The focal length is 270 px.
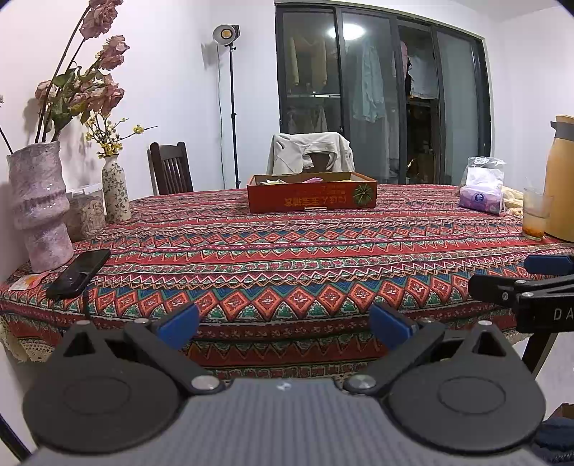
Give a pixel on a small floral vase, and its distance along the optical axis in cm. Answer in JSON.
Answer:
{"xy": [115, 190], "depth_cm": 61.7}

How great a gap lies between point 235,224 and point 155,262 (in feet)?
0.695

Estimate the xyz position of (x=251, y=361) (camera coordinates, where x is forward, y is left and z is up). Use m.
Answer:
(0.272, 0.036, -0.134)

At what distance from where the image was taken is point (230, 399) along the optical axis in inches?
2.08

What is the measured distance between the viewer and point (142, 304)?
0.932 feet

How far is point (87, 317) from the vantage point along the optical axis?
265mm

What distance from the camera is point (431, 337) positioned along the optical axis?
77 mm

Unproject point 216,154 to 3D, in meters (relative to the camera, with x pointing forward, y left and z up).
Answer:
(1.980, 0.529, 0.660)

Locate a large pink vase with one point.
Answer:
(40,204)

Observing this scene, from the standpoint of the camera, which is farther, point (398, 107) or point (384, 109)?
point (384, 109)

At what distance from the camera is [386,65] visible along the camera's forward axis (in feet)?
7.363

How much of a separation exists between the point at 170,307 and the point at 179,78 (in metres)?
1.517

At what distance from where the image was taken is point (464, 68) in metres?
1.934

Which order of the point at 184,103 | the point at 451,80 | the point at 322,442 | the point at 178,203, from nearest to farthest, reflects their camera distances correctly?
the point at 322,442
the point at 178,203
the point at 184,103
the point at 451,80

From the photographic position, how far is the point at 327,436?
4.2 centimetres

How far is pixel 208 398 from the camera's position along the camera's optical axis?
53mm

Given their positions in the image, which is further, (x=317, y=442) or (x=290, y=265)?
(x=290, y=265)

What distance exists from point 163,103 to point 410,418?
1443mm

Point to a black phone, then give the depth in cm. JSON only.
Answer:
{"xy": [79, 273], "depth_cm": 33.6}

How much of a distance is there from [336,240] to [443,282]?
0.661 ft

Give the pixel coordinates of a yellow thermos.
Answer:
(559, 179)

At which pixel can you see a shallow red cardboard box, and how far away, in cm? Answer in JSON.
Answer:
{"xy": [311, 196], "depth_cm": 64.2}
